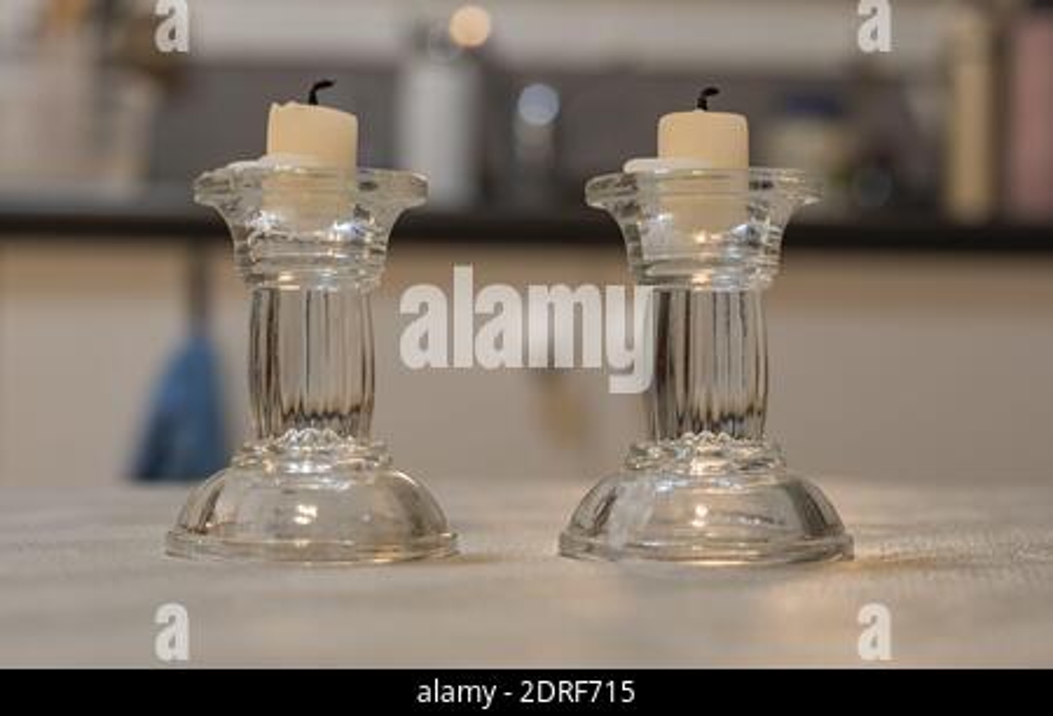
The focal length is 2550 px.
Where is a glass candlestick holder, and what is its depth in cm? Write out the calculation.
Pixel: (312, 377)
Edges: (303, 167), (312, 560)
Apparent size = √((312 − 303)² + (560 − 167)²) = 393 px
Real size ≈ 9.6 cm
Depth = focal length × real size / apparent size = 2550 × 9.6 / 393 = 62.3 cm
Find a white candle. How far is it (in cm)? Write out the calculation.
Pixel: (703, 153)
Edges: (703, 92), (705, 239)
Apparent size = √((705 − 703)² + (239 − 92)²) = 147 px
Real size ≈ 3.6 cm
Depth = focal length × real size / apparent size = 2550 × 3.6 / 147 = 62.4 cm
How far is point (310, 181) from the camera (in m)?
0.61
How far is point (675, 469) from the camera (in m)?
0.62
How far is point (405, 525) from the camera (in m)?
0.62
